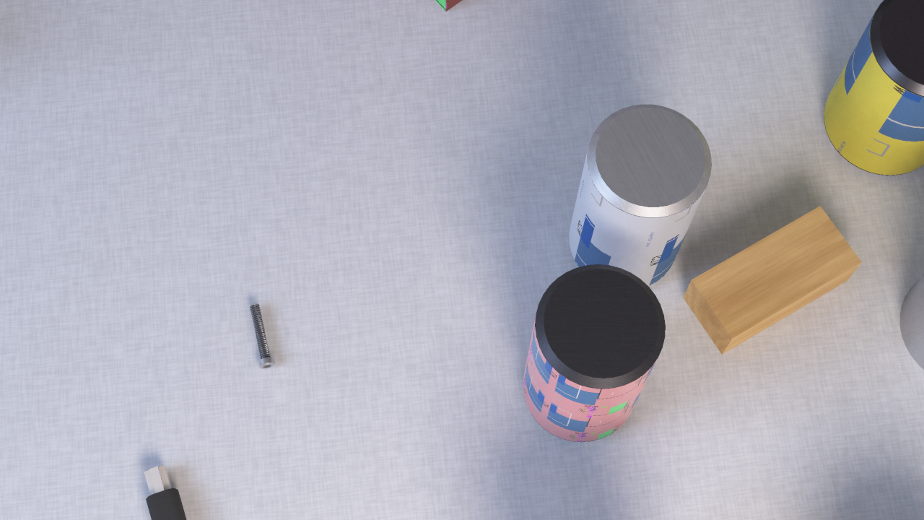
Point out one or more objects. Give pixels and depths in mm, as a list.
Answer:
- bolt (261,338): 821 mm
- can (639,191): 732 mm

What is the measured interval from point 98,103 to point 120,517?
10.33 inches

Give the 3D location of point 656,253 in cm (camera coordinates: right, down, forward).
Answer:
(10.9, -0.4, 78.4)

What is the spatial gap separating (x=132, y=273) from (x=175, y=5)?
7.29 inches

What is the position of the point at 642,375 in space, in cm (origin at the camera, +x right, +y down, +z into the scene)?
(9.0, 5.7, 70.1)

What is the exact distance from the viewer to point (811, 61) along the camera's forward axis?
89.9cm

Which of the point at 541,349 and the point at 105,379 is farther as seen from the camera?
the point at 105,379

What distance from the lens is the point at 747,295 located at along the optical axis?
809mm

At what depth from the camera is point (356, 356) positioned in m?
0.825

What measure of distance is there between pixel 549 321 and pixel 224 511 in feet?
0.744

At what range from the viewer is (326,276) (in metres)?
0.843

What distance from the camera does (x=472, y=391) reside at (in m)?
0.819

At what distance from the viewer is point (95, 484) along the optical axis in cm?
79.6

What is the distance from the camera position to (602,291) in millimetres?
712

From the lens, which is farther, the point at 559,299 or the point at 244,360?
the point at 244,360

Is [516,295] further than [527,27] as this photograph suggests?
No

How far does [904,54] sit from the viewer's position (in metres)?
0.777

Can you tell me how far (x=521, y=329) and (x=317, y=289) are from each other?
124 millimetres
